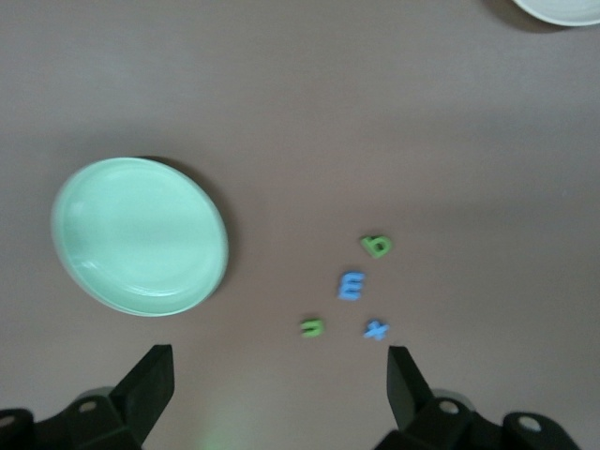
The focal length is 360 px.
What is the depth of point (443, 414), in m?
0.101
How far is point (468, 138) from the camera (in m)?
0.401
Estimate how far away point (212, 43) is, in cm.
37.3
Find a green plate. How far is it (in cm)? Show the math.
Pixel: (141, 236)
Edges: (52, 236), (226, 236)
Span in pixels = 226 − 52 = 174 px
Actual span ≈ 21.8 cm
Depth = focal length × actual span ÷ span in pixels = 360 × 21.8 ÷ 174 = 45.1 cm
